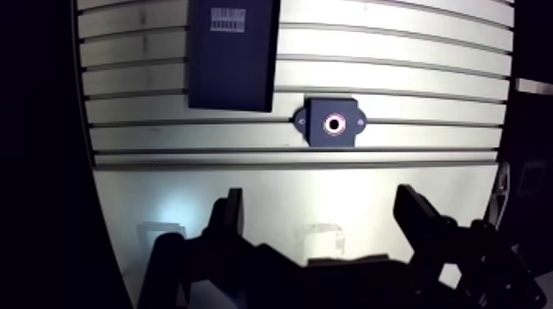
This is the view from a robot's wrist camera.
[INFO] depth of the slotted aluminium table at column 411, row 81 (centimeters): 47.8
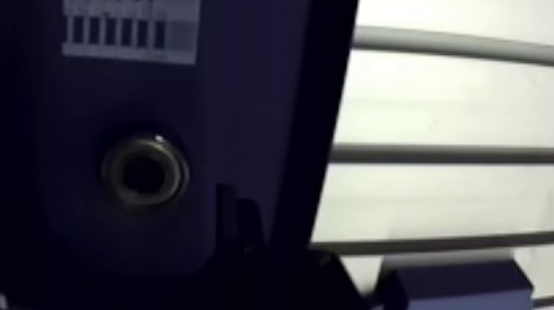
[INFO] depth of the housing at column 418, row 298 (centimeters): 23.1
